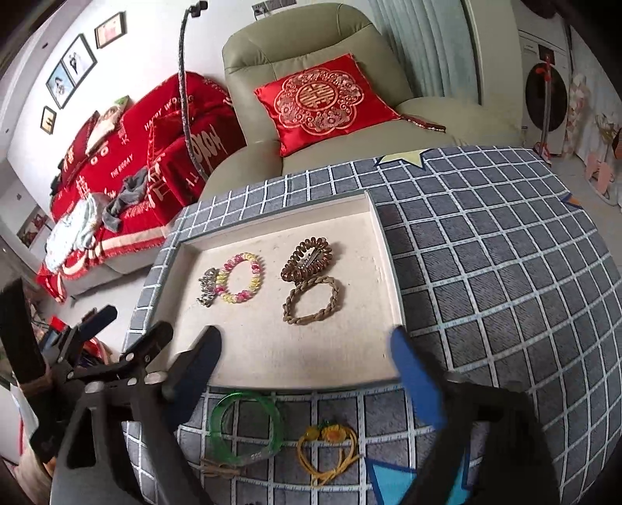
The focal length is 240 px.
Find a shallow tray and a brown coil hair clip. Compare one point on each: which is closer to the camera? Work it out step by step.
Shallow tray: at (344, 349), depth ~ 19.9 cm
Brown coil hair clip: at (296, 270), depth ~ 25.0 cm
Compare the depths: 19.9 < 25.0
Closer: shallow tray
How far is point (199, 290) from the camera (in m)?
0.303
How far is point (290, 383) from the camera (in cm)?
19.5
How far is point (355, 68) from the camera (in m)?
0.665
